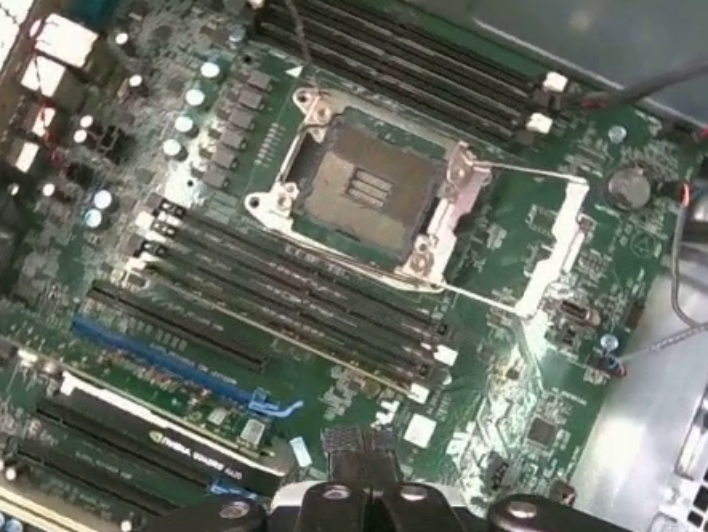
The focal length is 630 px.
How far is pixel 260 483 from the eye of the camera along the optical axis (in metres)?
0.288

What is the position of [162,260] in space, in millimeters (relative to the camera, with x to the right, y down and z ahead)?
(-90, -3, 292)

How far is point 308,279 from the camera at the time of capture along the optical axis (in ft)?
0.971

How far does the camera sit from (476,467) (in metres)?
0.298

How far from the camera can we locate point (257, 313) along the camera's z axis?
292 millimetres

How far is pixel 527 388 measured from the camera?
0.985ft

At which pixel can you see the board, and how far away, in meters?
(572, 345), 0.301 meters

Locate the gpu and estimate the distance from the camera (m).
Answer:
(165,443), 0.291 m

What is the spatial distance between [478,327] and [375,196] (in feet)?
0.257

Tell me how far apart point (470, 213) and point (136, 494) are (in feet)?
0.656

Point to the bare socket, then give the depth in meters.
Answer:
(374, 194), 0.299 meters

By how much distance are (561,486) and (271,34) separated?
0.251 metres

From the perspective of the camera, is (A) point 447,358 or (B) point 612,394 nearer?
(A) point 447,358

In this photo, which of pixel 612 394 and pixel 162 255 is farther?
pixel 612 394

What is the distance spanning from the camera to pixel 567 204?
0.836 feet

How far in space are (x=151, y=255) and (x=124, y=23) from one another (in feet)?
0.374

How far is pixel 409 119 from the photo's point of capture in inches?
11.92

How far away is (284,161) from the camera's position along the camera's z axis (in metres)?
0.296

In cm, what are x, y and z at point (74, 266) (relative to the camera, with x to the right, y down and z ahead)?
(-13.2, 0.0, 29.3)
